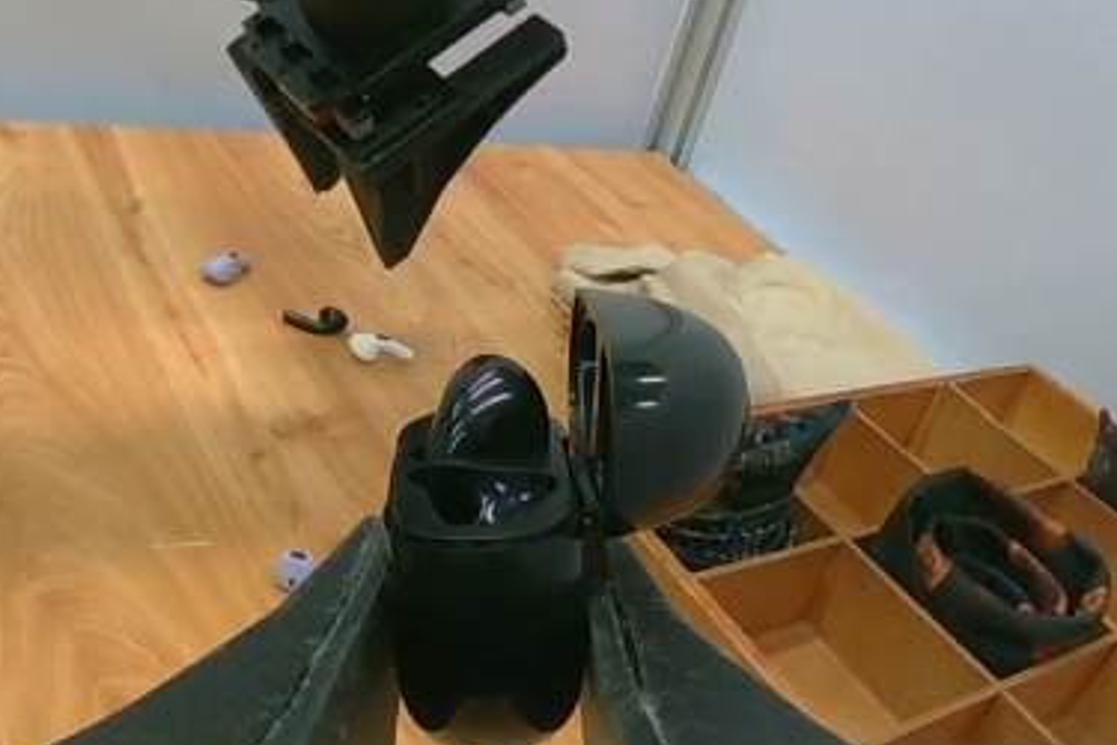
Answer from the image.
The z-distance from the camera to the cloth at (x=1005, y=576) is 48 cm.
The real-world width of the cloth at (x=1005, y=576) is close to 8 cm.
